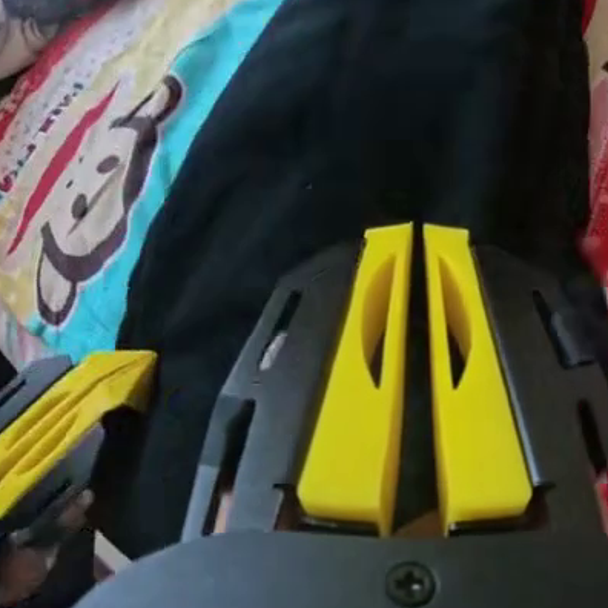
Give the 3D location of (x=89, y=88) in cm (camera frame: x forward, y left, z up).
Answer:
(36.9, 22.0, 19.8)

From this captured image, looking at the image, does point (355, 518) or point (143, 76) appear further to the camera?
point (143, 76)

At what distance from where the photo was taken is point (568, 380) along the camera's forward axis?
69 mm

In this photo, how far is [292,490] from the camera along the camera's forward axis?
0.068m

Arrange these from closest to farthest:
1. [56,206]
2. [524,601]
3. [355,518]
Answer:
[524,601]
[355,518]
[56,206]

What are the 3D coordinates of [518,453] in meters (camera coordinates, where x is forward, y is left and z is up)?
(0.063, -0.034, -0.026)

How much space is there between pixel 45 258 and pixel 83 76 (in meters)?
0.209

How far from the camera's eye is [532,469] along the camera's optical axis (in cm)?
6.0

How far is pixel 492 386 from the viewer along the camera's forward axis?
73 mm

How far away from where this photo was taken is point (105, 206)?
298mm

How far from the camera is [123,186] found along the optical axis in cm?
29.7

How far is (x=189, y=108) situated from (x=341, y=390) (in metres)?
0.289

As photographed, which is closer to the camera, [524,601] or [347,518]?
[524,601]

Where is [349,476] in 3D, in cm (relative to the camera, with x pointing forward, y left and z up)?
(6.6, -0.6, -2.8)

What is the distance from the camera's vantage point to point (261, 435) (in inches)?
2.92

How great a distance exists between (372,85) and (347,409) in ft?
0.499

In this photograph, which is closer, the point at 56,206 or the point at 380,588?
the point at 380,588

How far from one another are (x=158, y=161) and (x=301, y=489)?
0.278 meters

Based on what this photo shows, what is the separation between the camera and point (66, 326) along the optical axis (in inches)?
11.22

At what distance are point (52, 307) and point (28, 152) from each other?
0.613 ft

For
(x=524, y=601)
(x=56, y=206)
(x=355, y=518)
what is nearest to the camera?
(x=524, y=601)

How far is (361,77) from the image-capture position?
0.175 metres

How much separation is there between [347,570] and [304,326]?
0.165ft
